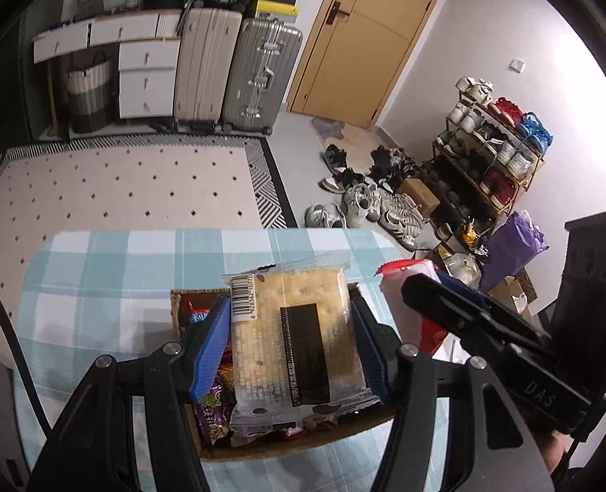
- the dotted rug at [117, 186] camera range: 34 inches
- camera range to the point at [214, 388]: 8 inches
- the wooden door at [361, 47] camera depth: 59 inches
